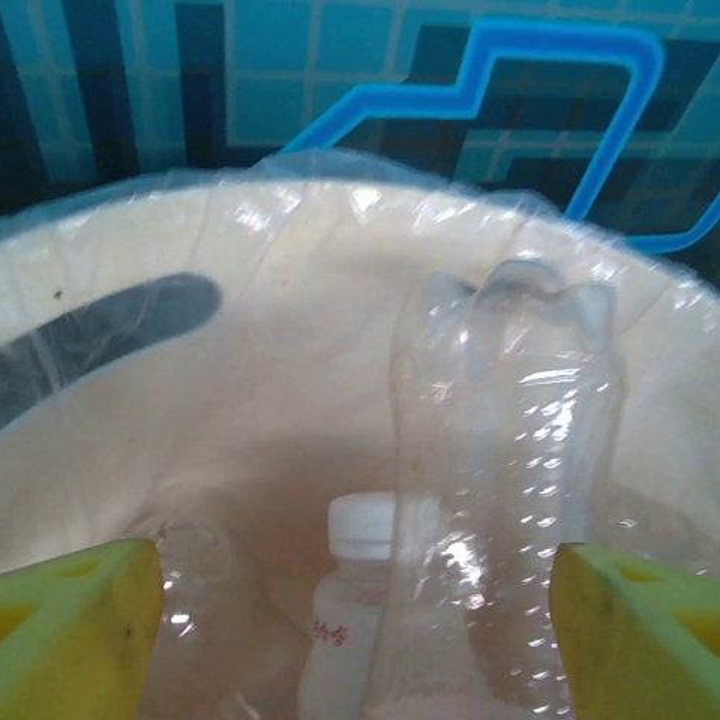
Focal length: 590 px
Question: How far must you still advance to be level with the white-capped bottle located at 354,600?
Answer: 6cm

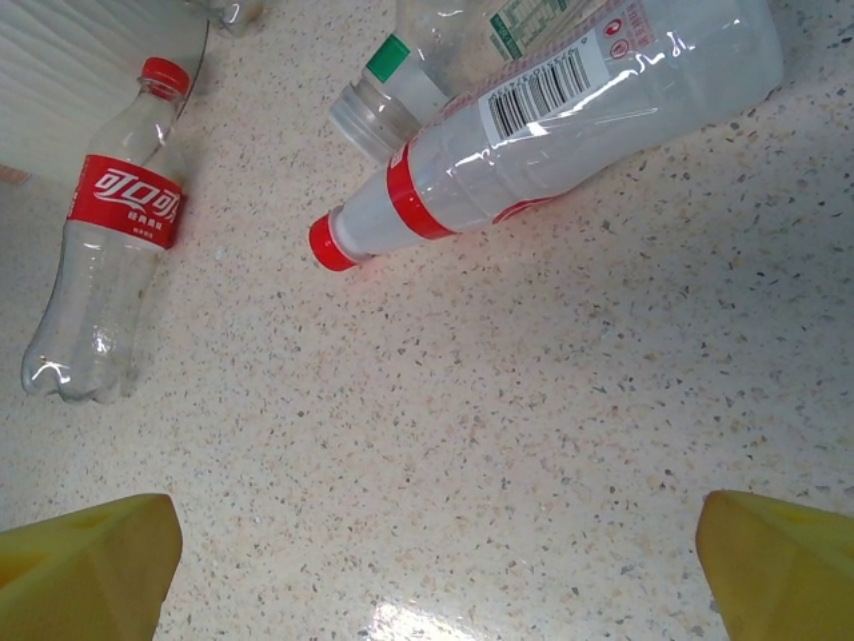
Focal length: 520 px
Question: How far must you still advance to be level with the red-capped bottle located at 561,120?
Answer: 12cm

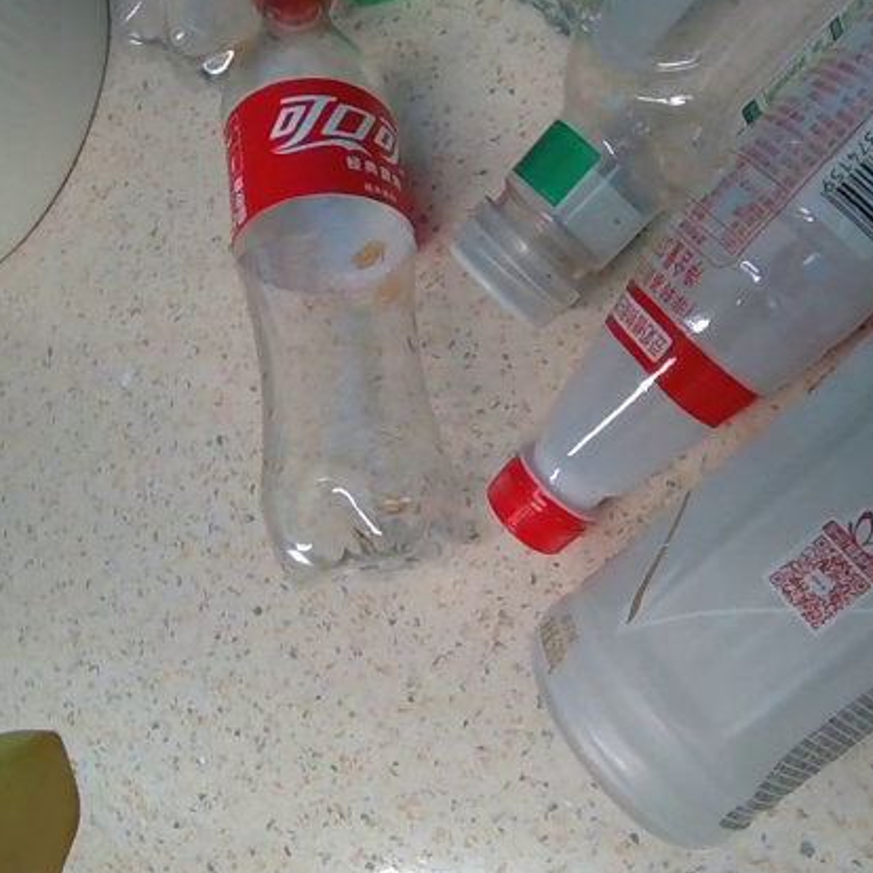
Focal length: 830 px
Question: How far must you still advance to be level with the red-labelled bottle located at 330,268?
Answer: 19cm

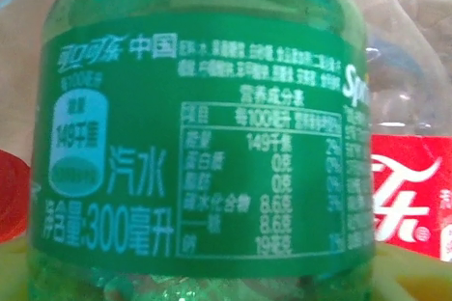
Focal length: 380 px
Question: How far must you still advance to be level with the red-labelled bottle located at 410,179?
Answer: 1cm

